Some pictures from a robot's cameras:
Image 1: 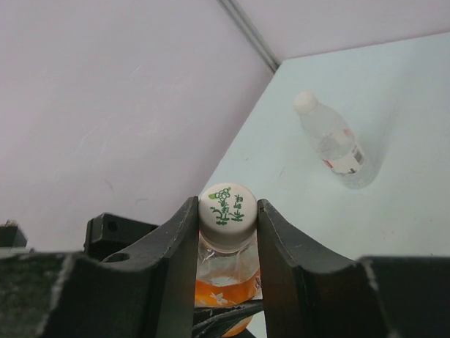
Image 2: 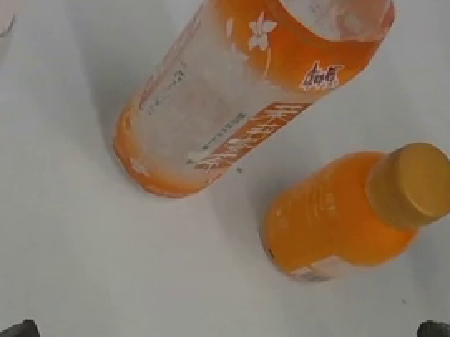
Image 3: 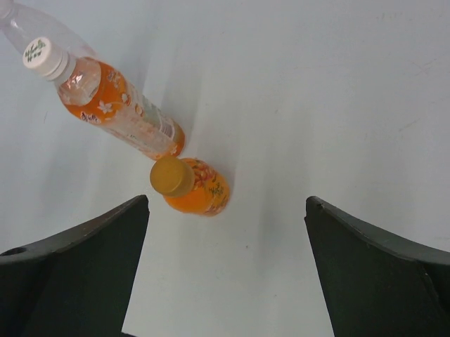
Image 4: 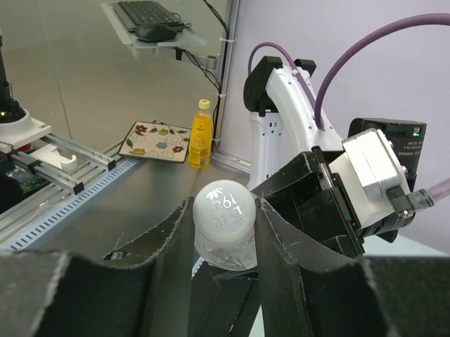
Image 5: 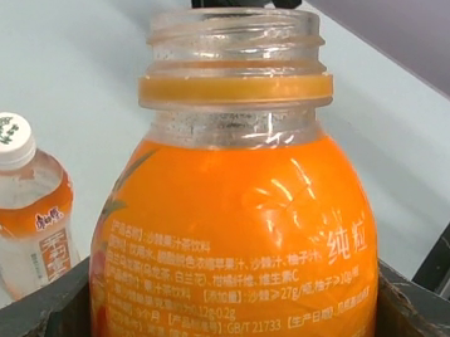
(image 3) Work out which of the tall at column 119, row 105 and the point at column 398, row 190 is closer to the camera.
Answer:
the tall at column 119, row 105
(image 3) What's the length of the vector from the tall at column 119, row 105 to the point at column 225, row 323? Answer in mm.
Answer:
275 millimetres
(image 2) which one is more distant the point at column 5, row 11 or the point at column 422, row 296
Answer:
the point at column 422, row 296
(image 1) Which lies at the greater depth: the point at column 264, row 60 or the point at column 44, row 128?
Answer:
the point at column 264, row 60
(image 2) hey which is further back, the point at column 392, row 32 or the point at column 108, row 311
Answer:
the point at column 392, row 32
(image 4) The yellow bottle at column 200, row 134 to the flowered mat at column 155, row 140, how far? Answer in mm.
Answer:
217 millimetres
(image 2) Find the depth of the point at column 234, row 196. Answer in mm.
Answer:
403 millimetres
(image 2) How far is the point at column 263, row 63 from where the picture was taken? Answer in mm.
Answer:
247 millimetres
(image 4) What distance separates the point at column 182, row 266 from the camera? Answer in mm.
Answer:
99 millimetres
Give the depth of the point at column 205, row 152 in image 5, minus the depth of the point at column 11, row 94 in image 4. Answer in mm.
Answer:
-693 millimetres
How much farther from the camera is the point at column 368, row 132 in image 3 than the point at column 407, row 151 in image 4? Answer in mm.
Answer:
84 millimetres
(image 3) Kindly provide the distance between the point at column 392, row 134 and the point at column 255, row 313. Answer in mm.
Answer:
269 millimetres
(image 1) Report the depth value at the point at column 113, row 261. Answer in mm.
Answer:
73 millimetres
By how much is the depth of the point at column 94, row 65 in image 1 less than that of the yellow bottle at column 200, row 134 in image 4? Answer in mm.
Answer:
125 millimetres
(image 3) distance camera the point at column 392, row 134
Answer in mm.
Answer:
329 millimetres
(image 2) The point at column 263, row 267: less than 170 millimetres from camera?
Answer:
no
